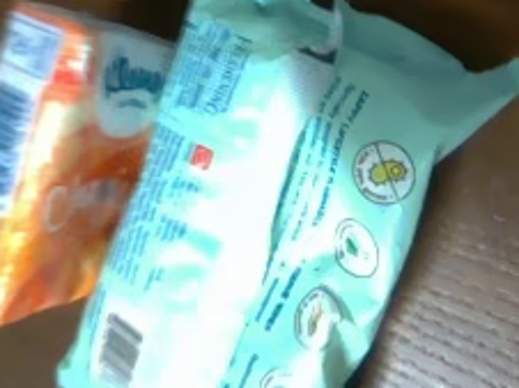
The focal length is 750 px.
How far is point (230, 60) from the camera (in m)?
0.172
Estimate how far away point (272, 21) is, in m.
0.176
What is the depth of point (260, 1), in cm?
18.4
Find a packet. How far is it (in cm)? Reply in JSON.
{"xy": [318, 111], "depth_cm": 15.9}
